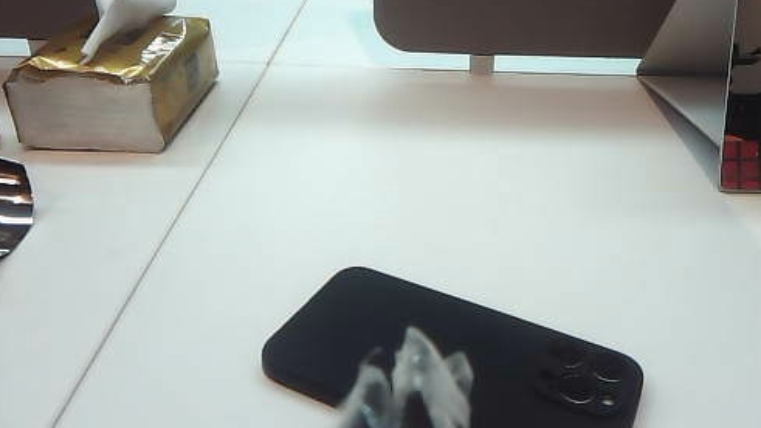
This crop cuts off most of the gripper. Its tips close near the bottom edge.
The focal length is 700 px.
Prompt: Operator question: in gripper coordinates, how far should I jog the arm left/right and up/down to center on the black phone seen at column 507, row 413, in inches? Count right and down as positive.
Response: (1.1, 6.5)

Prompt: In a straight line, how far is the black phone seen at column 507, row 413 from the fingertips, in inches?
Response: 8.5

